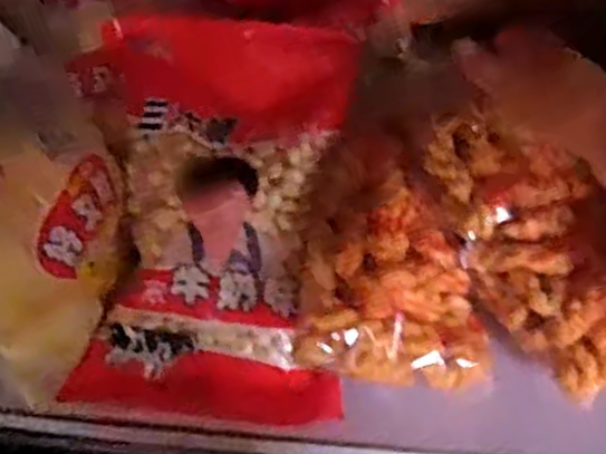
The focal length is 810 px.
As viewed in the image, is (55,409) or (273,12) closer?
(55,409)

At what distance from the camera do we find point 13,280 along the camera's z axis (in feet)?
1.62

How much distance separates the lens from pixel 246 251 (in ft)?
1.73

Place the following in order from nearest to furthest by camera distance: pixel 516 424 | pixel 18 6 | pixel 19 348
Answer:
pixel 19 348 → pixel 18 6 → pixel 516 424

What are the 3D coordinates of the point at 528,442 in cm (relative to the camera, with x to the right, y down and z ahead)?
(19.1, 18.2, 68.6)

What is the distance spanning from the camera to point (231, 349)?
0.53 metres

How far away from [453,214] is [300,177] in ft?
0.35

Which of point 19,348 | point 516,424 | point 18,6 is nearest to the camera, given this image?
point 19,348

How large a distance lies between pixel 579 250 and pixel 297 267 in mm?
190

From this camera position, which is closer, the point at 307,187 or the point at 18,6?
the point at 307,187

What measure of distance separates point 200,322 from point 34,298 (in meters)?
0.10

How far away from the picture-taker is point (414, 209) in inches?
21.20

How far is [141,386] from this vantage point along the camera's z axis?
55.2 centimetres

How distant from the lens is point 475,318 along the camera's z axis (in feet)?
1.79

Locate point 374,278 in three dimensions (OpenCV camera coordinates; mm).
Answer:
(45, 32, 506)

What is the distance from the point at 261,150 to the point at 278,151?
0.038 feet

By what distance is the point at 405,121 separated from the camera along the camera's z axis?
626 mm

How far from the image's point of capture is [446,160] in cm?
53.5

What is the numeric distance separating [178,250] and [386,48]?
233 millimetres

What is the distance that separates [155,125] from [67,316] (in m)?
0.14

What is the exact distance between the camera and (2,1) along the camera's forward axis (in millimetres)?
598

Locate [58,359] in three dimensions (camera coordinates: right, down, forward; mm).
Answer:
(-159, 86, 532)

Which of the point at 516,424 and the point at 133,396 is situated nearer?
the point at 133,396
